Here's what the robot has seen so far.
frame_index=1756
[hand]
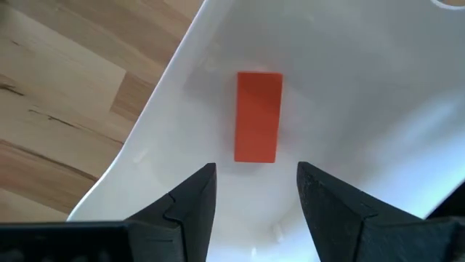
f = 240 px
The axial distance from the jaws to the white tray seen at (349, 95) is 72 millimeters.
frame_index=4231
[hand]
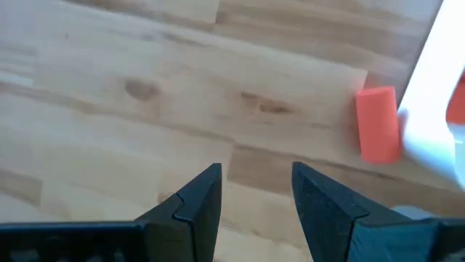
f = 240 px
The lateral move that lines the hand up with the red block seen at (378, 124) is 104 millimeters right.
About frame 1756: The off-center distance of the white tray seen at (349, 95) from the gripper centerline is 69 millimeters right.
